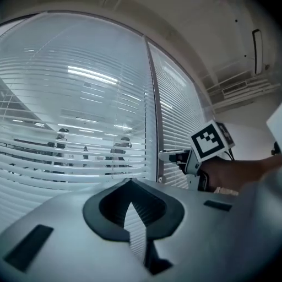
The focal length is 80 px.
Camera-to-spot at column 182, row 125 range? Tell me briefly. Roughly 483 mm from the viewpoint.
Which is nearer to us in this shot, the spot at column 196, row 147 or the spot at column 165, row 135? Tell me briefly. The closer one is the spot at column 196, row 147.
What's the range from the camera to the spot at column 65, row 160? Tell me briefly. That's 145 mm.
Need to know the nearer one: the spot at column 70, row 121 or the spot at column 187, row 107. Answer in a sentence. The spot at column 70, row 121 is closer to the camera.
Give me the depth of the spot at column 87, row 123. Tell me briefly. 188 mm or so.
